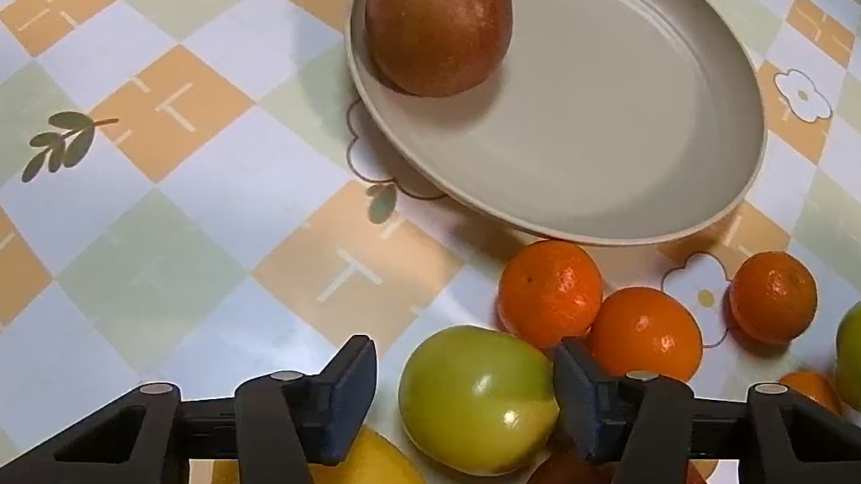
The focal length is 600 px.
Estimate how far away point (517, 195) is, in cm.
23.2
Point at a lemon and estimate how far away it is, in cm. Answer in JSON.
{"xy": [375, 478], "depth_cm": 13.4}
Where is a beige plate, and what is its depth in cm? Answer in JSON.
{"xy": [617, 127], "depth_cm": 26.0}
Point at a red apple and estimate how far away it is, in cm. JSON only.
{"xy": [436, 5], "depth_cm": 20.8}
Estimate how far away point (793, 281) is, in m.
0.20
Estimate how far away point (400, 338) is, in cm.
20.2
